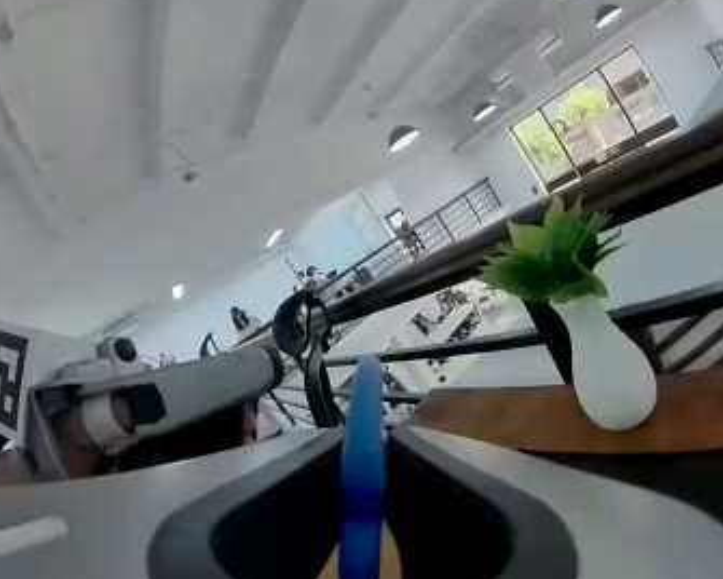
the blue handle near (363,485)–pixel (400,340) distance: 6.22 m
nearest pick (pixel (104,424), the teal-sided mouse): Not in this picture
